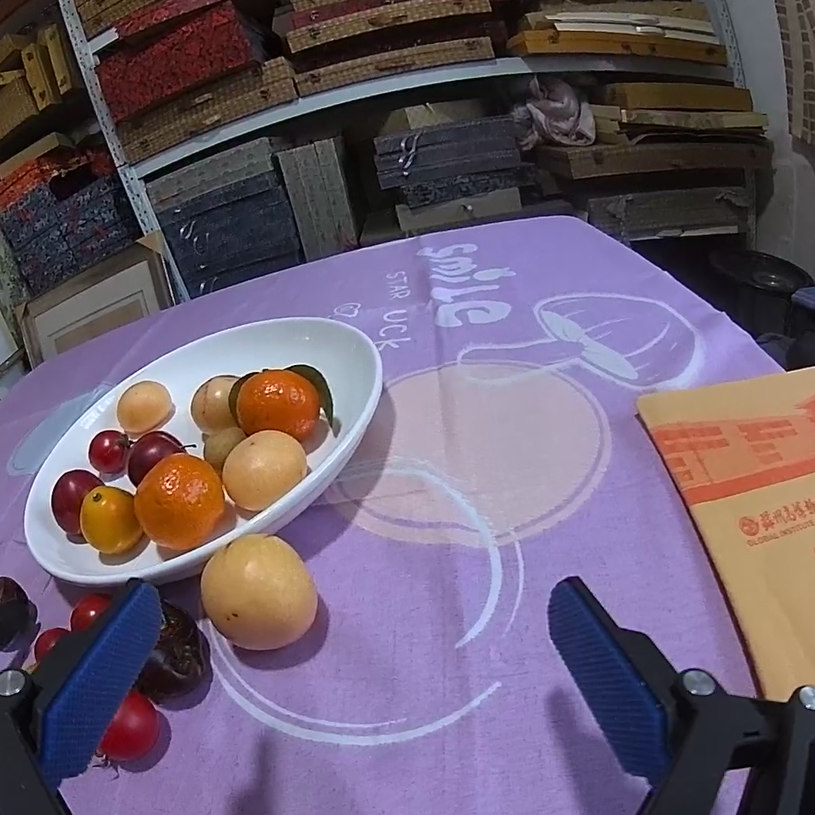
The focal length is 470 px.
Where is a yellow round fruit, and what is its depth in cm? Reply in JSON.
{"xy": [259, 595], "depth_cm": 16.3}
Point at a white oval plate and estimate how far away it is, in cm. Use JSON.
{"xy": [341, 352], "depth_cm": 31.9}
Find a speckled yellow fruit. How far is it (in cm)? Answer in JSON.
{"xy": [144, 404], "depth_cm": 33.8}
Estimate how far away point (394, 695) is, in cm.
15.7
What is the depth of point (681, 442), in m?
0.196
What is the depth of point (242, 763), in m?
0.147
